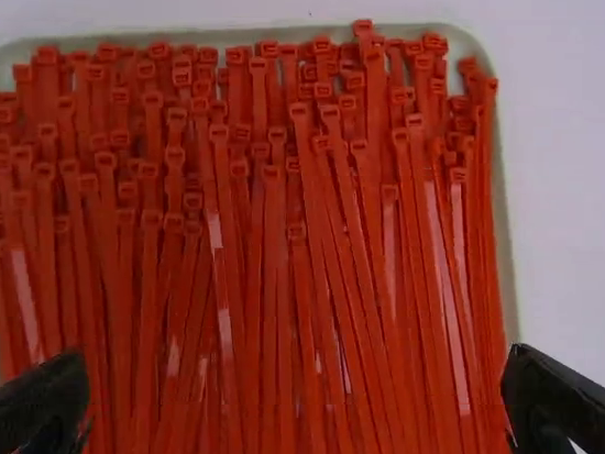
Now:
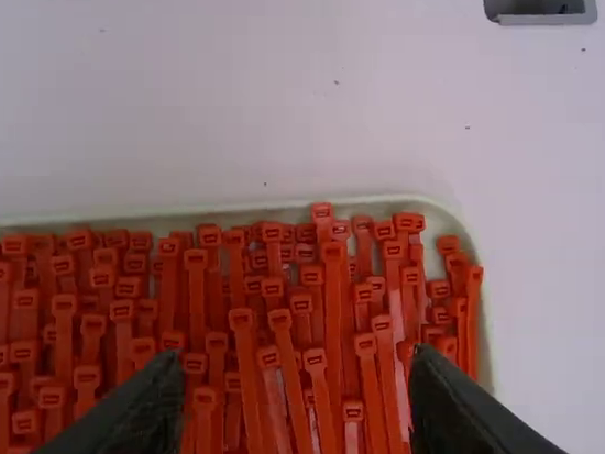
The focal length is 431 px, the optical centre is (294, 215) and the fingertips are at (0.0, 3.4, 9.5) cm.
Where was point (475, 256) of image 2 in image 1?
[492, 71]
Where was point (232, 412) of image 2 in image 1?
[292, 187]
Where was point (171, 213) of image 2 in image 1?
[234, 29]
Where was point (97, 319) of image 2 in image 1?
[180, 111]
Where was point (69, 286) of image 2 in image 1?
[152, 89]
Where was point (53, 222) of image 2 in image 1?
[136, 36]
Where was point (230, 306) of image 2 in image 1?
[286, 108]
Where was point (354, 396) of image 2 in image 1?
[391, 178]
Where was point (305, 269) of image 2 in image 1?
[350, 76]
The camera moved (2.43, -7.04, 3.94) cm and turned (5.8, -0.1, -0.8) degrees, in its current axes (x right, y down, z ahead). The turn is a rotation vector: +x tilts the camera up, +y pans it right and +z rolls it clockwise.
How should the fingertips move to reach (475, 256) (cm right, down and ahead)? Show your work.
Same point in image 1: (492, 71)
Lens distortion: small
With the camera's turn undone = (492, 71) rotated by (-5.8, 0.1, 0.8) degrees = (489, 121)
Shift in y = 121 - 256 = -135 px
Pixels from centre = 121 - 215 = -94 px
Depth = (focal length * move down - pixels from centre * move ahead) / shift = (431 * (-7.04) - (-94) * 3.94) / (-135) = (-3034.24 - (-370.36)) / (-135) = -2663.88 / (-135) = 19.7 cm
Right of the camera = (x - centre x) * depth / focal length = (475 - 294) * 19.7 / 431 = 8.3 cm
Down from the camera = (y - centre y) * depth / focal length = (256 - 215) * 19.7 / 431 = 1.9 cm
Offset = (right, down, depth) - fingertips = (8.3, 1.9, 19.7) - (0.0, 3.4, 9.5) = (8.3, -1.5, 10.2) cm
Would closing now pinch that exact spot? no
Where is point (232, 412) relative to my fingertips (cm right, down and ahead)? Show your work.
Same point in image 1: (292, 187)
Lens distortion: small
With the camera's turn undone = (292, 187) rotated by (-5.8, 0.1, 0.8) degrees = (293, 231)
Shift in y = 231 - 412 = -181 px
Pixels from centre = 231 - 215 = 16 px
Depth = (focal length * move down - pixels from centre * move ahead) / shift = (431 * (-7.04) - 16 * 3.94) / (-181) = (-3034.24 - 63.04) / (-181) = -3097.28 / (-181) = 17.1 cm
Right of the camera = (x - centre x) * depth / focal length = (232 - 294) * 17.1 / 431 = -2.5 cm
Down from the camera = (y - centre y) * depth / focal length = (412 - 215) * 17.1 / 431 = 7.8 cm
Offset = (right, down, depth) - fingertips = (-2.5, 7.8, 17.1) - (0.0, 3.4, 9.5) = (-2.5, 4.4, 7.6) cm
Would closing now pinch that exact spot? no
